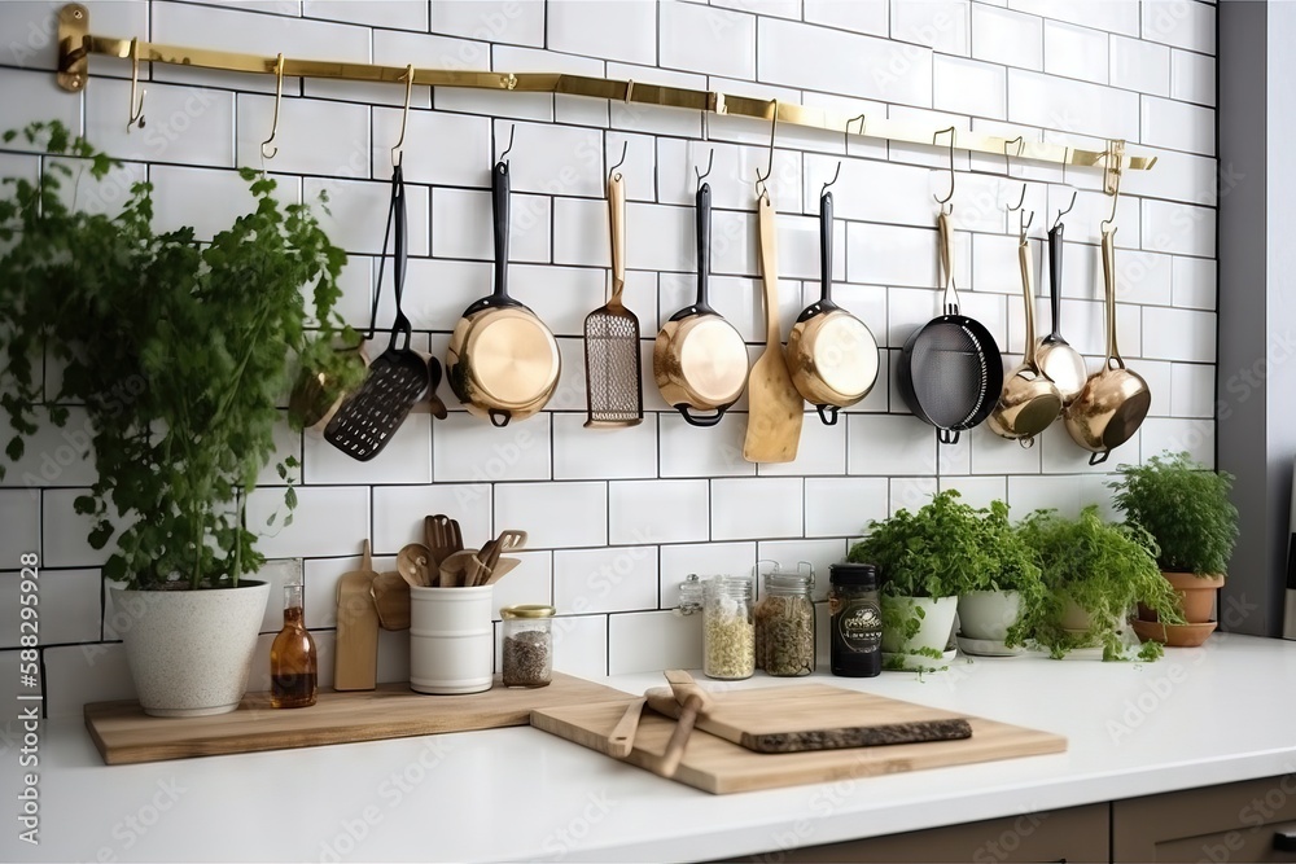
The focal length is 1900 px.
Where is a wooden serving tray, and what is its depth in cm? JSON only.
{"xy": [323, 719], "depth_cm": 191.7}
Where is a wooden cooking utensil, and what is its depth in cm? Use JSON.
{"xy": [771, 368], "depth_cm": 230.9}
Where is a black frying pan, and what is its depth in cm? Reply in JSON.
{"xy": [949, 363], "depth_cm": 242.3}
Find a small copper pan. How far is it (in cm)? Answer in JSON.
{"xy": [1110, 386], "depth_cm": 254.1}
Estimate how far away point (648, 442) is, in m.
2.253
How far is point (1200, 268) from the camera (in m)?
2.694
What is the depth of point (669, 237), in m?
2.272
